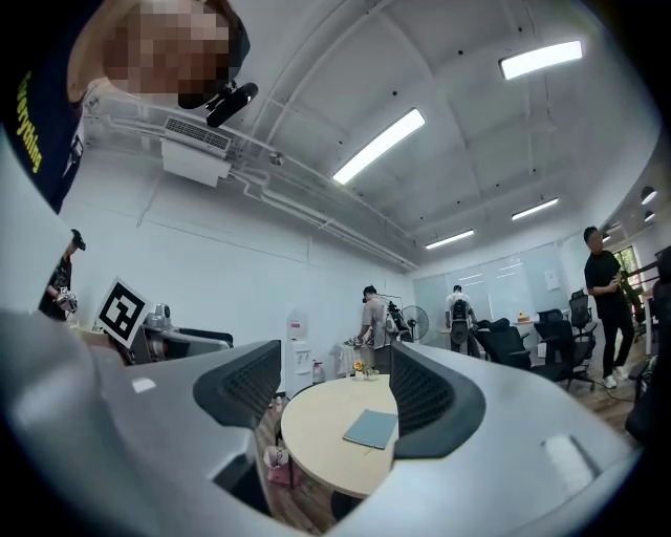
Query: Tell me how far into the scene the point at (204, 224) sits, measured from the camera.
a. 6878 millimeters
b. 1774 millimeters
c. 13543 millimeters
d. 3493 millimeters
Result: b
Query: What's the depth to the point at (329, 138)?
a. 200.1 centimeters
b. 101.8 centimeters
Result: a
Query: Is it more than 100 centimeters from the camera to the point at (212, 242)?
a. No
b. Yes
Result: b
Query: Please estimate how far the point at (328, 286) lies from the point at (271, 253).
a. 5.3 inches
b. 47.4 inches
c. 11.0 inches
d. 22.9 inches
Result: b
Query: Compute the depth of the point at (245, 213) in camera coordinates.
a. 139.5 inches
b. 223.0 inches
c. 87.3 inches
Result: c
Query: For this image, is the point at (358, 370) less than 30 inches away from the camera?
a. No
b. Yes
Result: a
